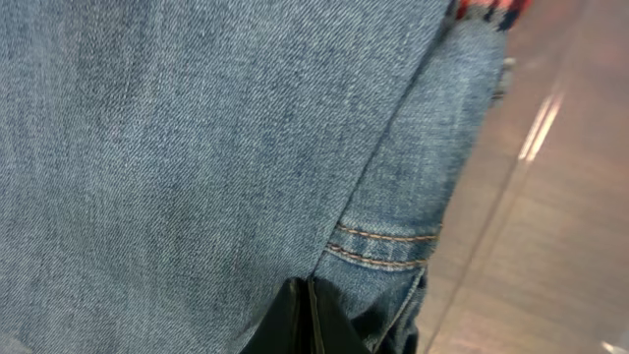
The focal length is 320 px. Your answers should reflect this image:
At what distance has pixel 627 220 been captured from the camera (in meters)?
0.19

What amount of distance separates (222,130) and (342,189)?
0.174 ft

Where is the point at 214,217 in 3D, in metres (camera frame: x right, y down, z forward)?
(-0.040, 0.017, 0.133)

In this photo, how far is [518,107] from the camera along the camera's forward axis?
0.18m

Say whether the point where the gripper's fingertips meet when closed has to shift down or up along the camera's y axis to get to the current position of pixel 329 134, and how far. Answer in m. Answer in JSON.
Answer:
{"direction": "up", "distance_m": 0.051}

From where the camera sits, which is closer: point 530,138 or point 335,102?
point 335,102

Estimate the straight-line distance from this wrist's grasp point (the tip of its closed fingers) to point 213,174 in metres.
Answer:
0.06

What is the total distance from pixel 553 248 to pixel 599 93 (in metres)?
0.09

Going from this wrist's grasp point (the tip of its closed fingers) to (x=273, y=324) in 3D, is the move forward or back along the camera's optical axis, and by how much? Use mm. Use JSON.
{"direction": "back", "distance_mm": 31}

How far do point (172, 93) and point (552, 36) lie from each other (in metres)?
0.20

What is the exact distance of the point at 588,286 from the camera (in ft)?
0.64

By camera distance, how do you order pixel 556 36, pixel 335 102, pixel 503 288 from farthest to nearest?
pixel 503 288 → pixel 556 36 → pixel 335 102

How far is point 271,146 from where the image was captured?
12.5cm

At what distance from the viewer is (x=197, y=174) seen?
5.16 inches

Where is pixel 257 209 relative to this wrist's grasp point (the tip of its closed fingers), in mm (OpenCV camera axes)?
(-22, -21, 35)

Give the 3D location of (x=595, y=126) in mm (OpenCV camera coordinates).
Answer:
(160, -28, 178)

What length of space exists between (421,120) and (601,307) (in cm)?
19.2

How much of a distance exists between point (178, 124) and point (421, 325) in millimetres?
182

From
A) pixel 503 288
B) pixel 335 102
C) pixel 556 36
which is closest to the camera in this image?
pixel 335 102

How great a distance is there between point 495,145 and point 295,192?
0.13 metres

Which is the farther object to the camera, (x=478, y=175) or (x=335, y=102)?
(x=478, y=175)

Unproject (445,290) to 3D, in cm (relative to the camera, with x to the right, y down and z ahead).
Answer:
(8.2, 7.0, 19.5)

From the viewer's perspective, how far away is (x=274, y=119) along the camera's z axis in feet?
0.41

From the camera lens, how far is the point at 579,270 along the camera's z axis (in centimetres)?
19.2

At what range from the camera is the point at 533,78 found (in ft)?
0.57

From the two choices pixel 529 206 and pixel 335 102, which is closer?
pixel 335 102

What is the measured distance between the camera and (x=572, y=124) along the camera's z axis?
0.585ft
